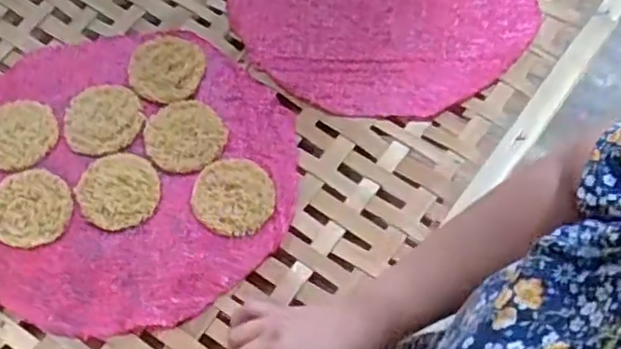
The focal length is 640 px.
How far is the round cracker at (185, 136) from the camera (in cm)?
63.7
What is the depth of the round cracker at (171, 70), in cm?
66.6
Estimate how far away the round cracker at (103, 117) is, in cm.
64.3
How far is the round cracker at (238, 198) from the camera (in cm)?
61.7
